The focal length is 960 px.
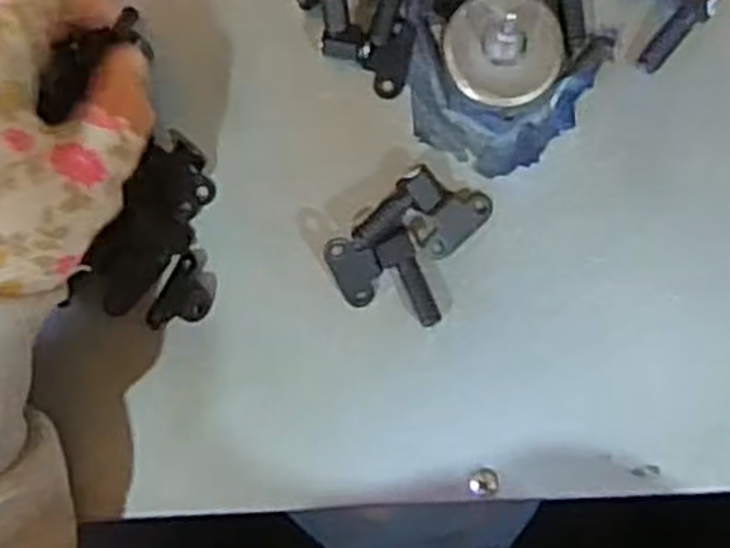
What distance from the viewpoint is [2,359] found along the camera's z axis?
278 millimetres

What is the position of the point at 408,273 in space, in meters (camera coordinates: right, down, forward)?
(0.015, 0.000, 0.333)

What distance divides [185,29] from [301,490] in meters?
0.17

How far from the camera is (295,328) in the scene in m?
0.34

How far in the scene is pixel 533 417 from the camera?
0.34 m

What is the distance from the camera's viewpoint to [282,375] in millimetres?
339

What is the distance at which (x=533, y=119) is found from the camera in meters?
0.34

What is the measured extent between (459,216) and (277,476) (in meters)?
0.11

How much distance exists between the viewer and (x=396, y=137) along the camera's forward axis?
13.38 inches

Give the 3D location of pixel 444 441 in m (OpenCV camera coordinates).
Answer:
(0.028, 0.059, 0.335)

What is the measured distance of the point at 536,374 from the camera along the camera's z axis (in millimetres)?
337

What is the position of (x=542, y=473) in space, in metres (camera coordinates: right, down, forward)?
(0.062, 0.070, 0.334)

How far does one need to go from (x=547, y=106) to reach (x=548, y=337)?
0.08 m

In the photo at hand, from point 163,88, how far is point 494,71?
0.12 metres

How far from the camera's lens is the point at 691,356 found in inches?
13.14

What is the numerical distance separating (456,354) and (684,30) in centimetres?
13.7

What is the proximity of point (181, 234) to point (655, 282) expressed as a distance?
169 mm

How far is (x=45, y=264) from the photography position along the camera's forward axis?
0.28m
